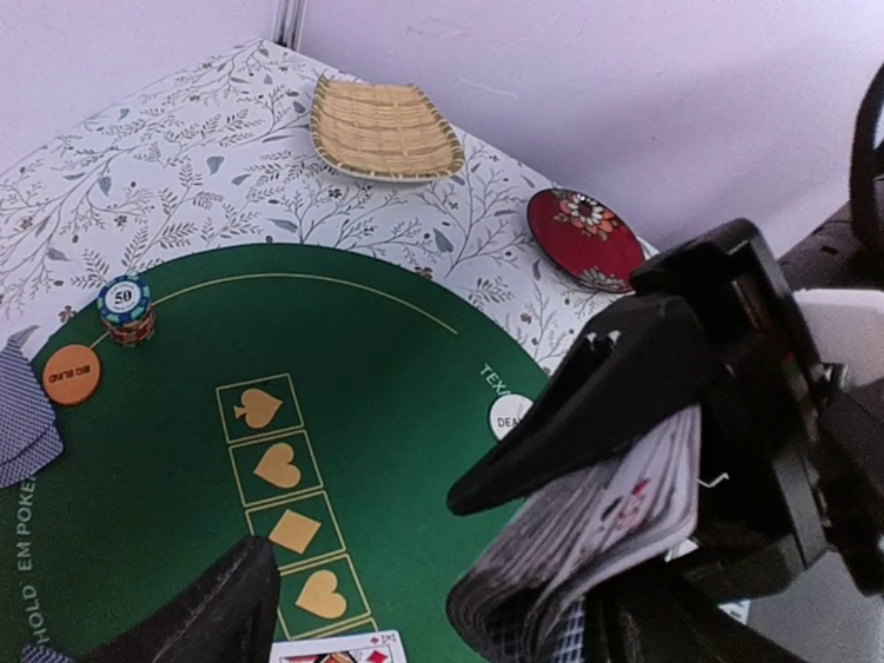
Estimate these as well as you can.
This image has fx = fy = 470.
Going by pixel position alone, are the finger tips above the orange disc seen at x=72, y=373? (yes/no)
no
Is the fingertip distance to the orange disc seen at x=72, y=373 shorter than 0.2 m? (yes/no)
no
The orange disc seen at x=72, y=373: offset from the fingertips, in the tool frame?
left 0.267 m, then down 0.060 m, then forward 0.165 m
